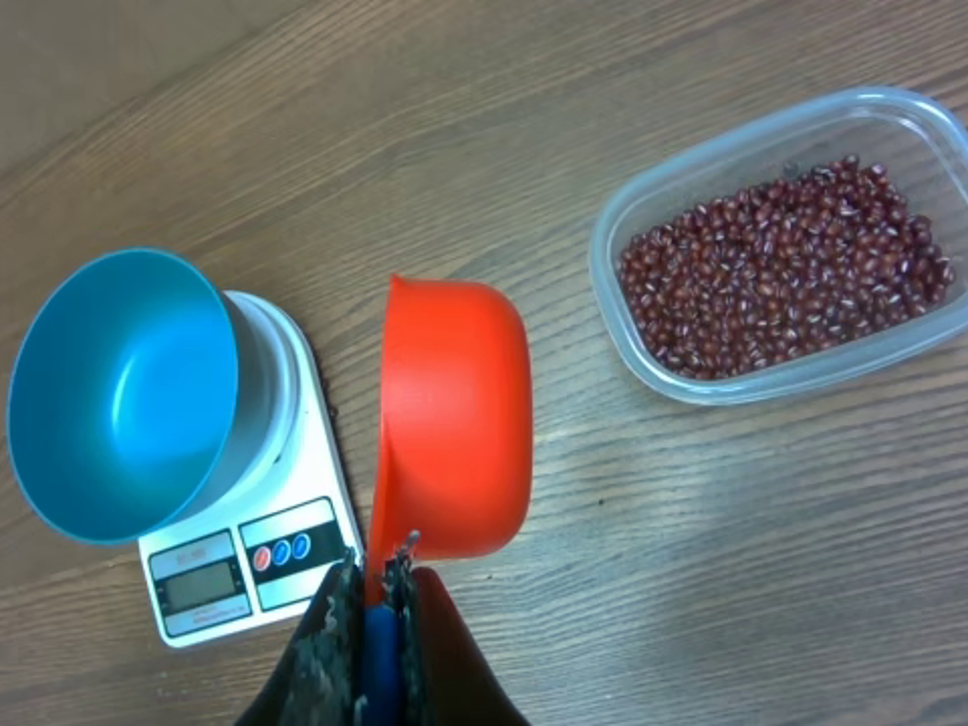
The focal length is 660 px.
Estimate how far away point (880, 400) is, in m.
0.321
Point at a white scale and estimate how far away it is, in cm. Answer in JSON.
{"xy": [236, 563], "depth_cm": 41.0}
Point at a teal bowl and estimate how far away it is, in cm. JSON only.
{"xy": [130, 400], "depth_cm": 43.7}
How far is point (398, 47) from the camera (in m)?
0.468
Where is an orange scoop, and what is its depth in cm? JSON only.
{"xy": [452, 491], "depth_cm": 10.7}
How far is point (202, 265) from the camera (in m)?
0.494
